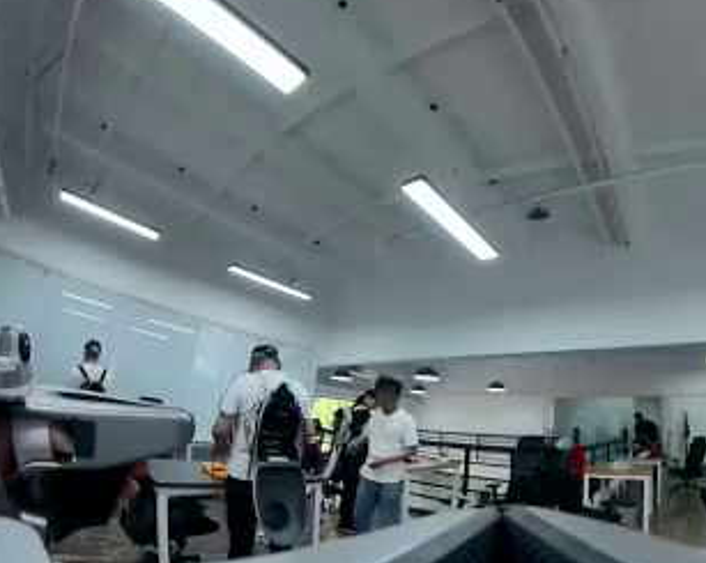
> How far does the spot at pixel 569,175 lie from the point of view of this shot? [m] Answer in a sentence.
It's 2.84m away.
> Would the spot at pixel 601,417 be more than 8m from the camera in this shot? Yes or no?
no
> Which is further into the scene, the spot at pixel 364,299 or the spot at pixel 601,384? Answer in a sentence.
It would be the spot at pixel 364,299.
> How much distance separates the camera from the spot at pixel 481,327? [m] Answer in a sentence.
That's 4.23m.
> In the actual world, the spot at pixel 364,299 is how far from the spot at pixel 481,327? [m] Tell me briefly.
Roughly 2.49m in a straight line.
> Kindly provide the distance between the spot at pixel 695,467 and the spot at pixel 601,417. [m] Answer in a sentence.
I'd say 1.82m.
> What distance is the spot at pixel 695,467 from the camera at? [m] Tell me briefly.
Around 2.94m.
